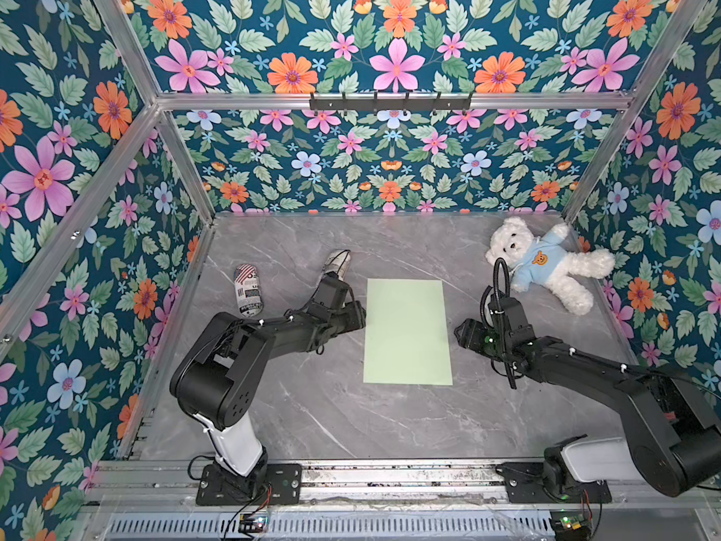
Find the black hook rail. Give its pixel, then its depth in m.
(439, 104), 0.931 m
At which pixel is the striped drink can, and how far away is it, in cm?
(250, 299), 99.0 cm
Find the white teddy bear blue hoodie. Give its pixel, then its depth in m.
(530, 258), 1.029 m
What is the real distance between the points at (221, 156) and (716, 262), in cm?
120.4
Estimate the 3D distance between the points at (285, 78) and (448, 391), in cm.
84.0
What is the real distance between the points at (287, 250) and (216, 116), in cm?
41.6
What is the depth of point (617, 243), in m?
1.04
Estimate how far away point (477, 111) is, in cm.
99.5
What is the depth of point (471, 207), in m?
1.24
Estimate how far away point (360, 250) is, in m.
1.13
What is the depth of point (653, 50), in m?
0.87
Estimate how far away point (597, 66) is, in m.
0.90
